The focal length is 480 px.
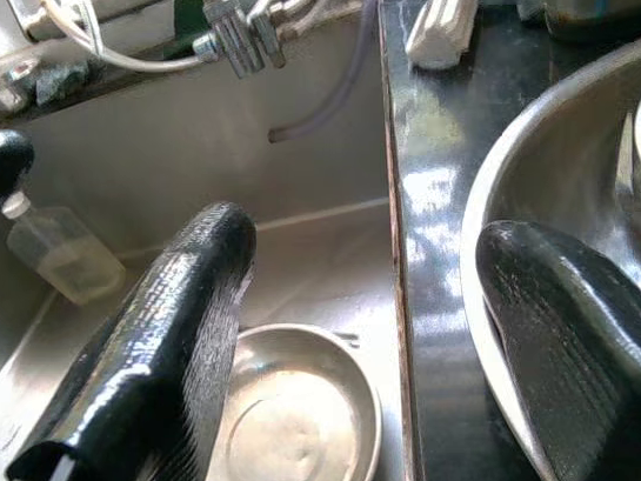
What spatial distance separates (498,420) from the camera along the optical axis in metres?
0.116

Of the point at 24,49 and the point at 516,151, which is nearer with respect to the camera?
the point at 516,151

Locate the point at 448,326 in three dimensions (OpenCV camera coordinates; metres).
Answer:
(0.038, 0.025, 0.140)

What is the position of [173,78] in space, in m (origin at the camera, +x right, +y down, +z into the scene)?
(-0.146, -0.162, 0.458)

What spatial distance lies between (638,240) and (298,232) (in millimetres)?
447

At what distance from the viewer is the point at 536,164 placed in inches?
5.76

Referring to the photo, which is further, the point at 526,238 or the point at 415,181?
the point at 415,181

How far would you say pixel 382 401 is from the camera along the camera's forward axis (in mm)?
391

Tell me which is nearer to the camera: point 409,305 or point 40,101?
point 409,305

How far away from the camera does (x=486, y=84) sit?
22.5cm

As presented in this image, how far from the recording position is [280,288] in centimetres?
51.7

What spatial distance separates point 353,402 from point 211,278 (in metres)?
0.327

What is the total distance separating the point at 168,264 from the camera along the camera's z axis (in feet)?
0.237

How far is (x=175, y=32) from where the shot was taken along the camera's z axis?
46.6cm

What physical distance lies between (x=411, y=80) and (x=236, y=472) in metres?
0.319

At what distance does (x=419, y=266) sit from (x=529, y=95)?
0.346 ft

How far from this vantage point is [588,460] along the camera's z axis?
0.066 metres
